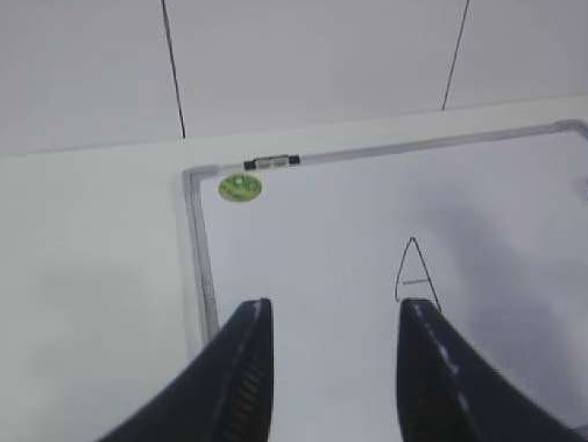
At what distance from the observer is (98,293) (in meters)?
0.638

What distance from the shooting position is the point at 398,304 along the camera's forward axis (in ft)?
2.015

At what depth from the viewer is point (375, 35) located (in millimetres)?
770

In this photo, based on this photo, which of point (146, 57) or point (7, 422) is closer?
point (7, 422)

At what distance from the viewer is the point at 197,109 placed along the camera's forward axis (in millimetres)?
801

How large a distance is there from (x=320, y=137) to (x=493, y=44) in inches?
11.37

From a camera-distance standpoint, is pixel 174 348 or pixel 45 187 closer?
pixel 174 348

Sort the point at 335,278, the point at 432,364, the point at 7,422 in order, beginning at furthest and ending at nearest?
the point at 335,278
the point at 7,422
the point at 432,364

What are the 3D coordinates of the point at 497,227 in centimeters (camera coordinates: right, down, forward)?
(25.1, 0.9, 69.5)

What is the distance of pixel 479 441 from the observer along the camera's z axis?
7.1cm

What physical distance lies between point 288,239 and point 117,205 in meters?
0.225

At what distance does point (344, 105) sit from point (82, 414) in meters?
0.533

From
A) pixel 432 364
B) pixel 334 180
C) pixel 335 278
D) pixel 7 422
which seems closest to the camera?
pixel 432 364

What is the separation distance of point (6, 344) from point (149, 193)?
9.53 inches

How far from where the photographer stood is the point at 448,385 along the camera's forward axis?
8.5 centimetres

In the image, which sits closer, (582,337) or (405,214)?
(582,337)

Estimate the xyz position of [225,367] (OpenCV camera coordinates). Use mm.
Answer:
(-10, 22, 90)

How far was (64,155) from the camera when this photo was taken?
803 mm

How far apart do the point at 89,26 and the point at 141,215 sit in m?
0.231

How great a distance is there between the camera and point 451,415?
8.0cm

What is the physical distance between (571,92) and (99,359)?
2.659 feet

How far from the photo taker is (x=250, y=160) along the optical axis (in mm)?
789

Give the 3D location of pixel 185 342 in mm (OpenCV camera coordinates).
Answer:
(-109, 122, 594)
